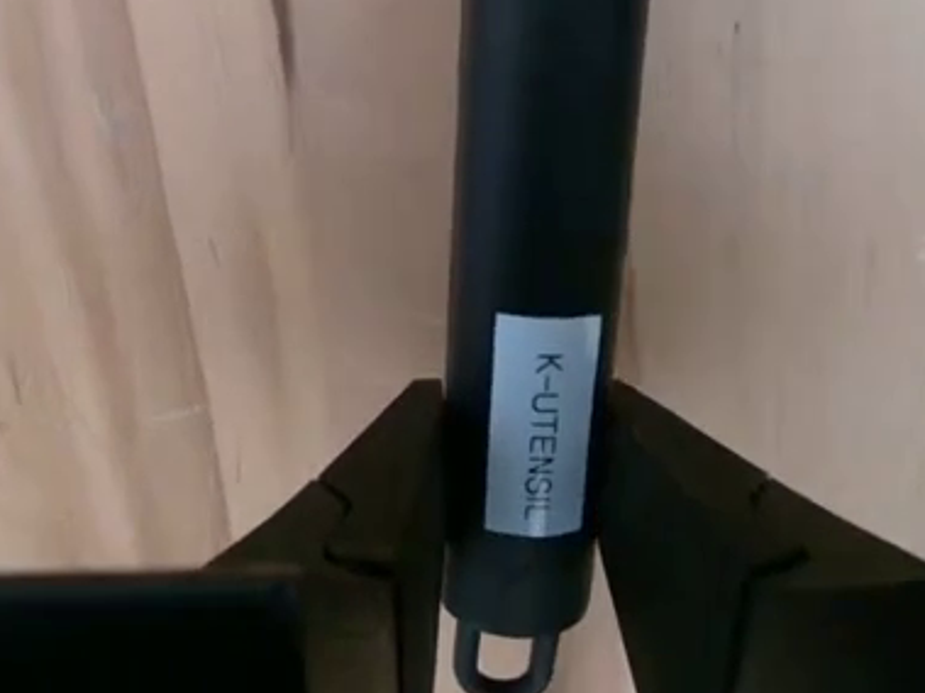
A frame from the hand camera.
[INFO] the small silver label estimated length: 2.6 centimeters.
